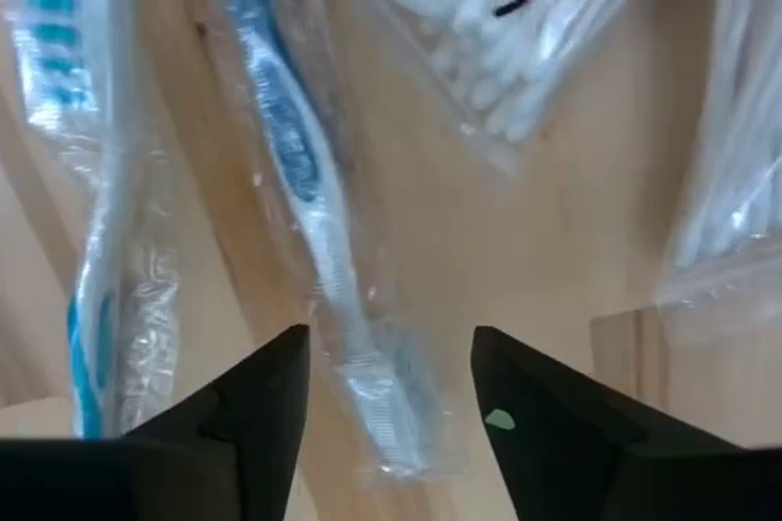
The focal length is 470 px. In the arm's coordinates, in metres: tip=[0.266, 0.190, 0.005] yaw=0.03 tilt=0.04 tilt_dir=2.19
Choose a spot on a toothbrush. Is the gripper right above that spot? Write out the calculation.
Toothbrush: pixel (391, 390)
Spot straight below the gripper: (389, 313)
Offset right in the image ≈ 0.001 m
Offset up in the image ≈ -0.024 m
Image right, in the arm's axes = (cos(yaw), sin(yaw)) = (cos(0.03), sin(0.03)) = (1.000, 0.030)
Image up, in the arm's axes = (-sin(yaw), cos(yaw)) = (-0.030, 1.000)
Move = offset right · image right + offset up · image up = 0.001 · (1.000, 0.030) + (-0.024) · (-0.030, 1.000) = (0.002, -0.024) m
New position = tip + move = (0.266, 0.190) + (0.002, -0.024) = (0.268, 0.166) m
Distance to move = √(0.002² + (-0.024)²) = 0.024 m
Lined up (within 0.02 m)? 0.024 ≥ 0.02, so no
